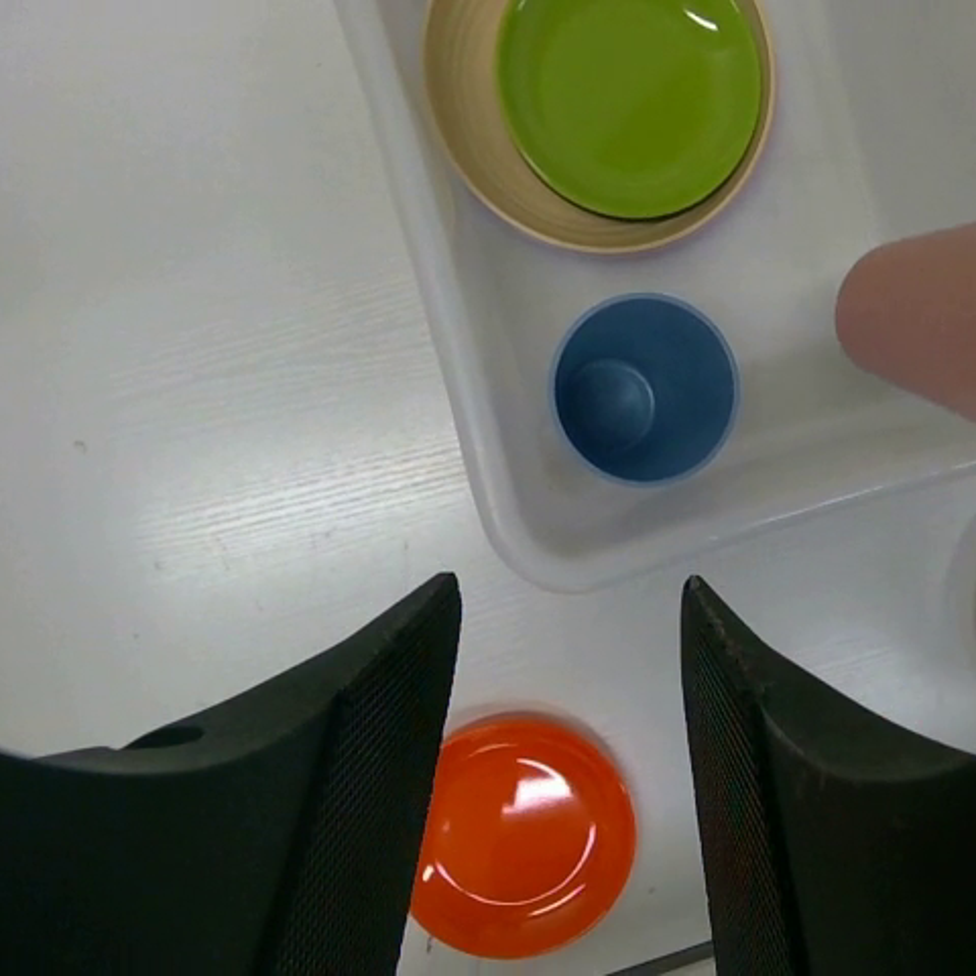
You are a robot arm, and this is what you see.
> Align with the blue cup: left or right?
right
> distance left right from fingers to the orange plate located at 531,834?
left by 3.6 centimetres
> distance gripper fingertips→the lime green plate located at 631,96?
38.7 centimetres
> Tool tip moves 21 centimetres along its heading. Still short of the blue cup afterwards?
yep
> What is the depth gap between the gripper fingertips and the orange plate located at 531,834, along the approach direction only?
7.0 centimetres
